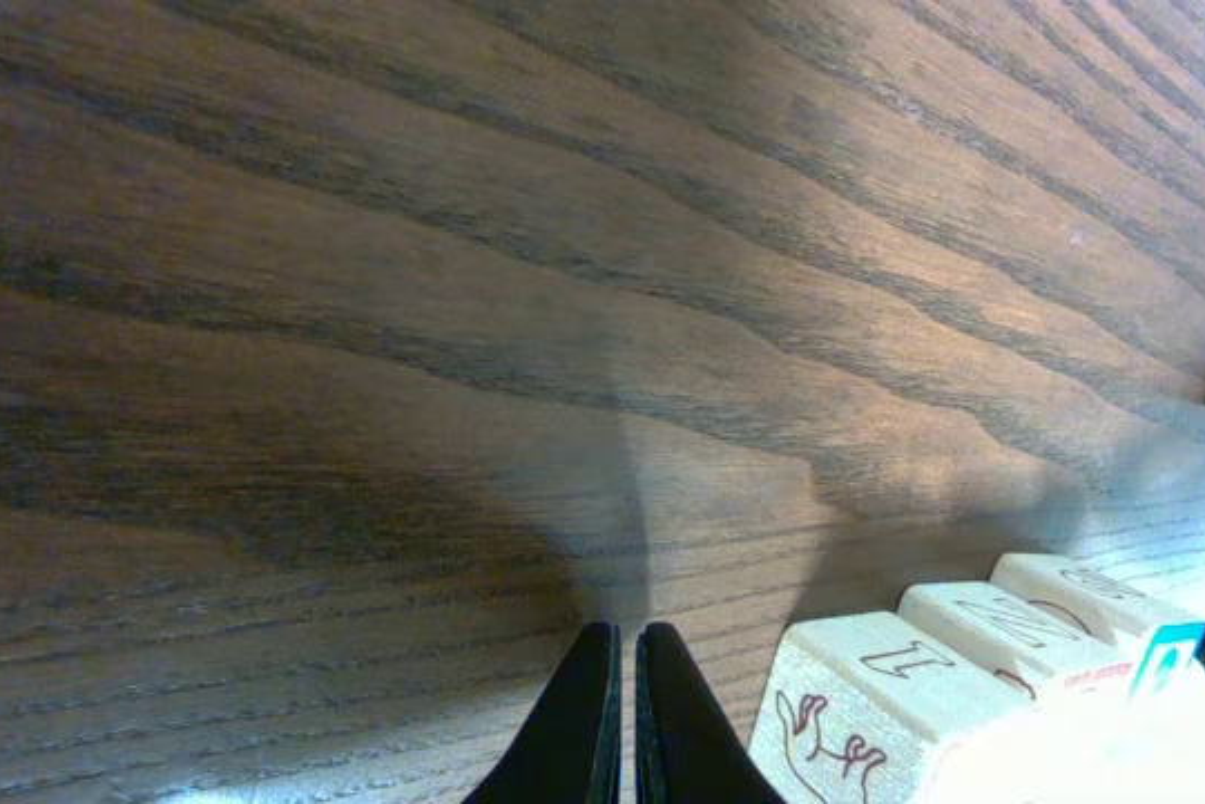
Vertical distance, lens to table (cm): 7
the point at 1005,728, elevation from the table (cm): 3
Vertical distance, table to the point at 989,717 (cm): 3
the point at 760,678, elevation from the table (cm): 0
